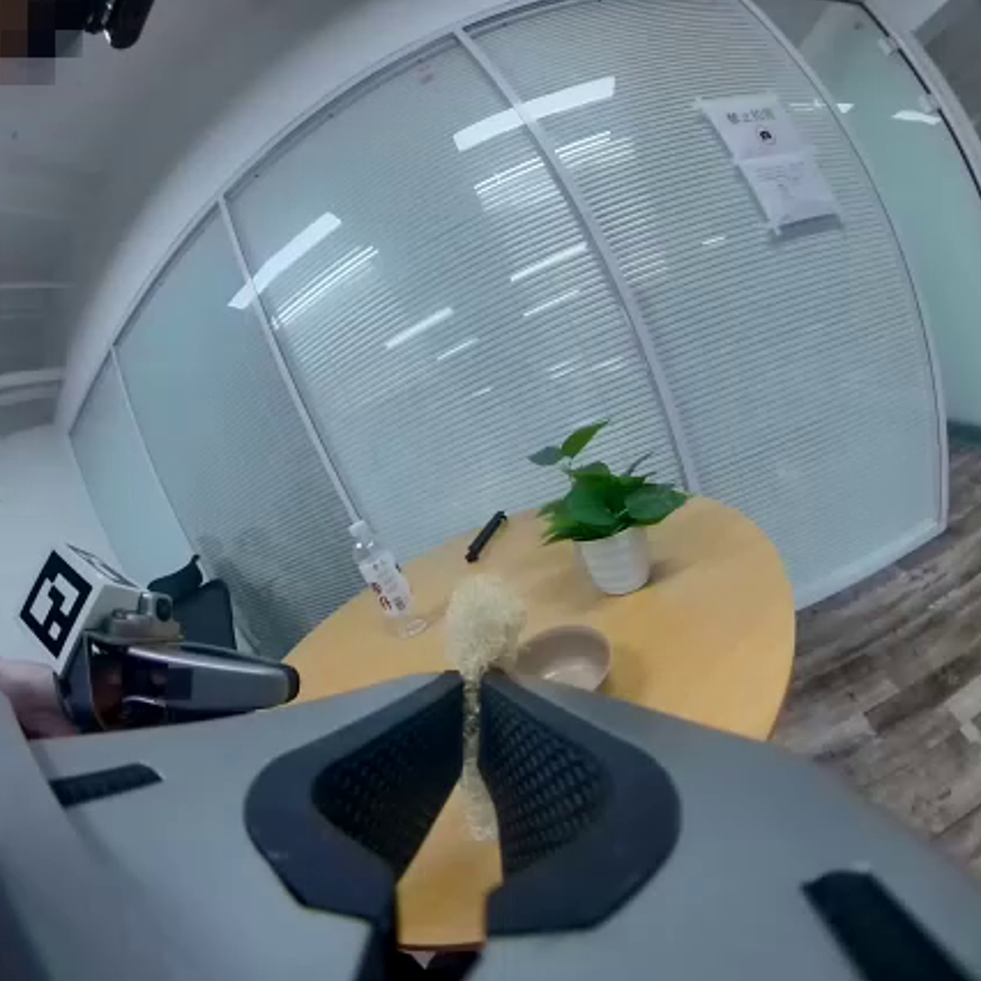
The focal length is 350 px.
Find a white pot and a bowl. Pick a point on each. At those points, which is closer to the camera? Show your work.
White pot: at (616, 560), depth ≈ 43.1 cm
Bowl: at (569, 655), depth ≈ 36.5 cm
Compare the depths: 36.5 < 43.1
Closer: bowl
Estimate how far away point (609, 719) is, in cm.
7.0
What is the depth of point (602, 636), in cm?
33.4
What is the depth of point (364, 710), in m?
0.075
